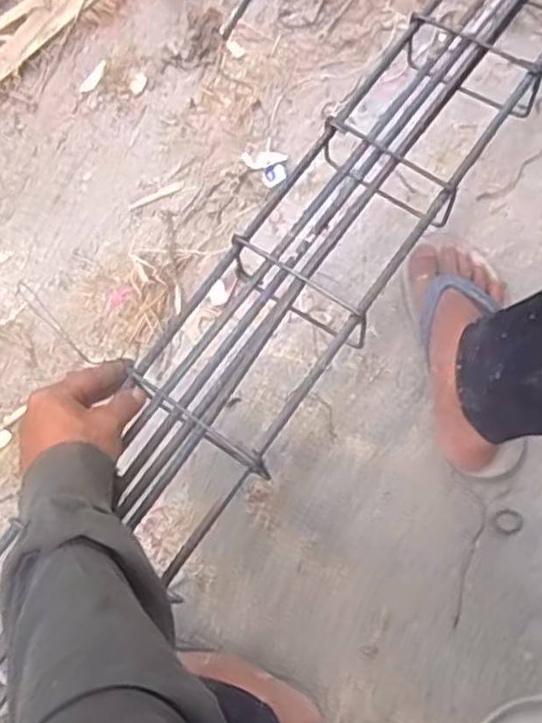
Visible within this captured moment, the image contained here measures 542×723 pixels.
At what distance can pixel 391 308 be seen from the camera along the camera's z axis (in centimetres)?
81.0

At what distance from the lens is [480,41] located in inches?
26.98

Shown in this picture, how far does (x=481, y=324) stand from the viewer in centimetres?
66.9

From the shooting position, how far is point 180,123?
35.46 inches

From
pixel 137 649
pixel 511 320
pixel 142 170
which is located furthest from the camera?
pixel 142 170

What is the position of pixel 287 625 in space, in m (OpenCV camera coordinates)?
(0.016, 0.268, 0.713)

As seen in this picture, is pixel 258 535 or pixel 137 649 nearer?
pixel 137 649

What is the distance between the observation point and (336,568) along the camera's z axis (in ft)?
2.39

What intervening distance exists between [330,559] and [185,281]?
358mm

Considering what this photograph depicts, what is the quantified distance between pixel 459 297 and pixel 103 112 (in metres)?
0.53

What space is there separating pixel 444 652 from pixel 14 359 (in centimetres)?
56.3

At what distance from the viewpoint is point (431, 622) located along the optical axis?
0.71 m

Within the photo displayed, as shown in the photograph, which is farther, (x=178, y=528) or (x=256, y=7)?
(x=256, y=7)

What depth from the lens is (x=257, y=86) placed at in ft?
3.01

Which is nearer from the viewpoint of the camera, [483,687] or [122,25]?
[483,687]

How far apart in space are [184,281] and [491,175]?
1.319 feet

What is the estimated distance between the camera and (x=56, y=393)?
0.51m

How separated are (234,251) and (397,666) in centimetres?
43.7

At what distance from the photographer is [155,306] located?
810mm

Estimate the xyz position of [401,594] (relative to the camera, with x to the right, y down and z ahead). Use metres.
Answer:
(0.133, 0.238, 0.719)

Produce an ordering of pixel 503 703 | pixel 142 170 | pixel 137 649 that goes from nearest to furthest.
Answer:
pixel 137 649 → pixel 503 703 → pixel 142 170

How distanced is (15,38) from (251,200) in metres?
0.41

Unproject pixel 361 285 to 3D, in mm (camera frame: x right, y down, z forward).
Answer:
(107, -90, 830)
